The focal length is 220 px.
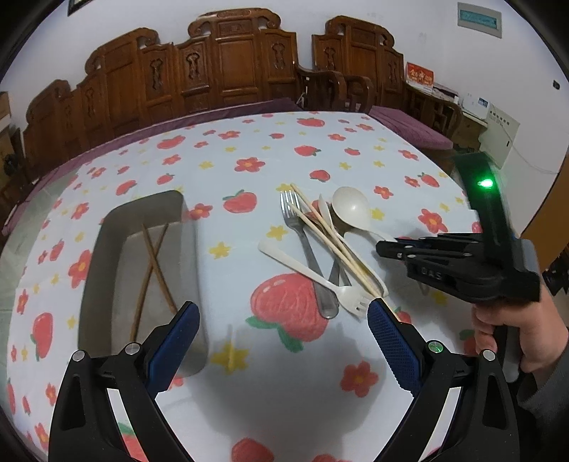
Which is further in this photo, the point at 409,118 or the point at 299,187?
the point at 409,118

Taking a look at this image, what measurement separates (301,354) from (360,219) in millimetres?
179

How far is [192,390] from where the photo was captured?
150 mm

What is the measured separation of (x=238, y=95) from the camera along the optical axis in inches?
39.59

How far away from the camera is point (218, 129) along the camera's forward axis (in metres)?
0.512

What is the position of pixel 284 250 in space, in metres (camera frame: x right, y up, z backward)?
(0.001, -0.010, -0.256)

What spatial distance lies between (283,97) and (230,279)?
1.222 m

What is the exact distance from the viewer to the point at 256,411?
0.143 m

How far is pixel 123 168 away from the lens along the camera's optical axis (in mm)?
408

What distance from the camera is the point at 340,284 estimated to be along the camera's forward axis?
22.6 cm

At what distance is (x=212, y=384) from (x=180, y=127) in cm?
105.8

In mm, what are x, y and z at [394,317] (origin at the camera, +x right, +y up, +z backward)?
(52, -36, -90)

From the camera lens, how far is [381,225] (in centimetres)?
28.4

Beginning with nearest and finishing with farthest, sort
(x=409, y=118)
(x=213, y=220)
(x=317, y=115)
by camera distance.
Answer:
(x=213, y=220), (x=317, y=115), (x=409, y=118)

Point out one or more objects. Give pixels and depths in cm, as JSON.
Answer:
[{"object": "tray", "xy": [107, 284], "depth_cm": 19.4}]

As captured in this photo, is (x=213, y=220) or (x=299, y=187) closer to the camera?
(x=213, y=220)

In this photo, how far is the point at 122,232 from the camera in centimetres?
24.6

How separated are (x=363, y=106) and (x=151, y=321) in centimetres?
93.3
